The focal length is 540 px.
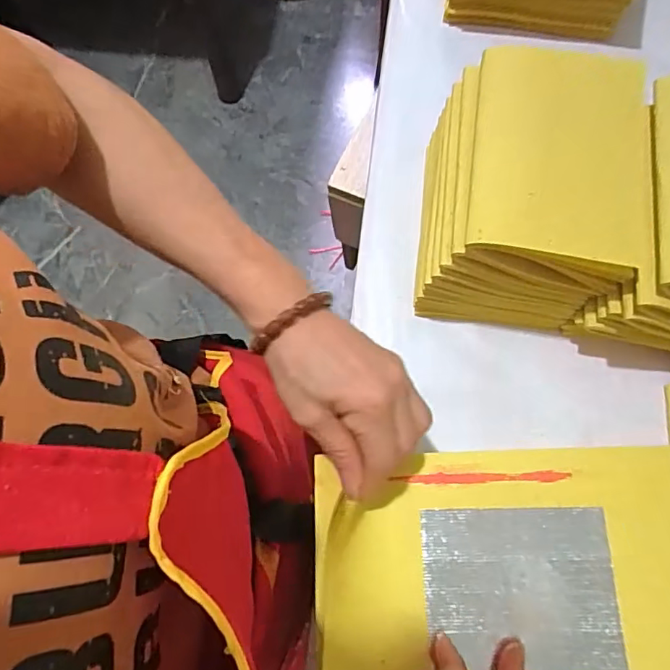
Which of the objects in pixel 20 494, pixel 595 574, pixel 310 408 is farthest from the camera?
pixel 595 574

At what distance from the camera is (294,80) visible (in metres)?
1.672

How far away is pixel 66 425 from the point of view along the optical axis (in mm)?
146

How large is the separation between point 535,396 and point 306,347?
213 millimetres

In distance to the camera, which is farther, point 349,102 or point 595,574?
point 349,102

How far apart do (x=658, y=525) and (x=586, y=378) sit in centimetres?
12.9

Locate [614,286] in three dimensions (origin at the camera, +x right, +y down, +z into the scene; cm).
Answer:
(18.7, -3.3, 35.8)

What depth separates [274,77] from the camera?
167.5cm

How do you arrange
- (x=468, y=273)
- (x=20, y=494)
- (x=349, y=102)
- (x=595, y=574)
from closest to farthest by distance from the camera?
1. (x=20, y=494)
2. (x=595, y=574)
3. (x=468, y=273)
4. (x=349, y=102)

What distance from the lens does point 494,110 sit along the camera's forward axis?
38.3 cm

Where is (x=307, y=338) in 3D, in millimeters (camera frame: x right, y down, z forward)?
(-15, 2, 288)

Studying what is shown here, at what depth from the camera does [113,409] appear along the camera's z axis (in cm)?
16.0

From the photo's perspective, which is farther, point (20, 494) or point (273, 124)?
point (273, 124)

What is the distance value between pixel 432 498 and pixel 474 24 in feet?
1.513

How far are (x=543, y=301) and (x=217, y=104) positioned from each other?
1.537 metres

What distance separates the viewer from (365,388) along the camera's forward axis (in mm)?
277

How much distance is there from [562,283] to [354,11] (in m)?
1.737

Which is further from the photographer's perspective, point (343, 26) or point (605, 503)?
point (343, 26)

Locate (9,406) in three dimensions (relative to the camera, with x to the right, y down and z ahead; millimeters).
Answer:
(-83, 18, 136)

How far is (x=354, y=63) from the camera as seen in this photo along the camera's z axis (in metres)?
1.704

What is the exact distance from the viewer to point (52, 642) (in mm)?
133

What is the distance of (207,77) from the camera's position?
1712 millimetres

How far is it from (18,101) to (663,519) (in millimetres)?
403
